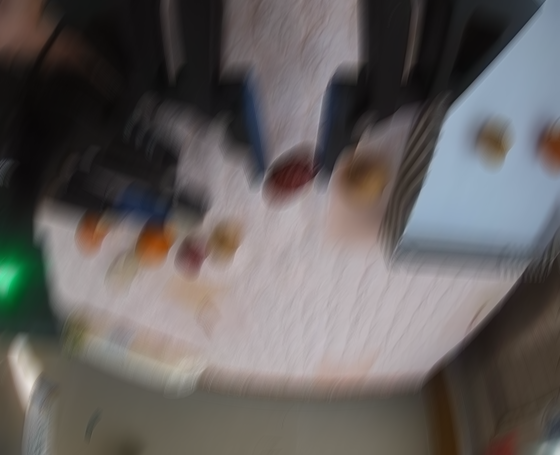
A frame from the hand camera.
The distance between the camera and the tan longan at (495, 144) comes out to 10.8 cm.
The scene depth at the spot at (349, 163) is 15.5 cm.
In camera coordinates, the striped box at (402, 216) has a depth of 14.0 cm.
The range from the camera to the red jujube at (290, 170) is 11.6 cm.
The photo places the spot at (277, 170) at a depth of 11.9 cm.
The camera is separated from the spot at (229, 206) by 18.6 cm.
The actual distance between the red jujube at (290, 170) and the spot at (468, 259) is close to 16.1 cm.
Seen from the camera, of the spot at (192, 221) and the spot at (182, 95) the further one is the spot at (192, 221).
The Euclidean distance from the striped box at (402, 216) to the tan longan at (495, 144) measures 8.5 cm.
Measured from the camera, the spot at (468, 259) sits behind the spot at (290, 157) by 4.0 cm.
